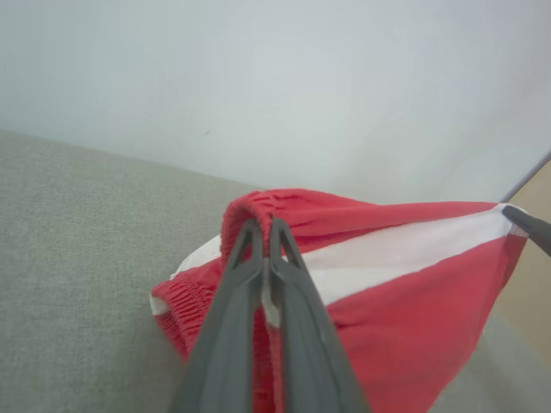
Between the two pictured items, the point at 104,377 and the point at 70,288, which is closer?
the point at 104,377

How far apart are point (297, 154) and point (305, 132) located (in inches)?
2.04

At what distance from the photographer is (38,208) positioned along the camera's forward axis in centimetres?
18.7

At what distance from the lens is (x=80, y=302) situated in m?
0.149

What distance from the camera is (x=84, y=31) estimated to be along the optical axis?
0.363 metres

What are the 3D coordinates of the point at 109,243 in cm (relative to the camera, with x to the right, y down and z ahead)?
(-12.2, 2.7, 19.4)

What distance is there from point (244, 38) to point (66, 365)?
0.492m

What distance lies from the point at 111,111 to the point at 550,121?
1.393 meters

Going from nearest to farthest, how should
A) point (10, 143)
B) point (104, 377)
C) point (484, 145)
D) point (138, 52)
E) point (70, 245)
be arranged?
point (104, 377) < point (70, 245) < point (10, 143) < point (138, 52) < point (484, 145)

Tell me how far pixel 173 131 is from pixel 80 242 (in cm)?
35.5

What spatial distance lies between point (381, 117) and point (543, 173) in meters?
0.837

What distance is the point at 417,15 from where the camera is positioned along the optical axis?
56.8cm

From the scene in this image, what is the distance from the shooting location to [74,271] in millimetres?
163

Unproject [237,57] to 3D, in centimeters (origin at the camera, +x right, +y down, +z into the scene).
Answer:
(-6.4, -25.2, 47.1)

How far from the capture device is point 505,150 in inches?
39.56

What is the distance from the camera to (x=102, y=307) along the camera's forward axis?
154 millimetres

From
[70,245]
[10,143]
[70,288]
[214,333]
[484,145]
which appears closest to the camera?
[214,333]

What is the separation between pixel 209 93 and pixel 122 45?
0.147 metres

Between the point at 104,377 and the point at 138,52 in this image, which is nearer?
the point at 104,377

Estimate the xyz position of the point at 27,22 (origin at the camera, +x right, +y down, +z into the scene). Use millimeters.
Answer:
(-322, -243, 330)

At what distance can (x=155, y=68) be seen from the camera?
42.7 cm

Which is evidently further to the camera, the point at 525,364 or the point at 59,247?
the point at 525,364

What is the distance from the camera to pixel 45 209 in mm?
190
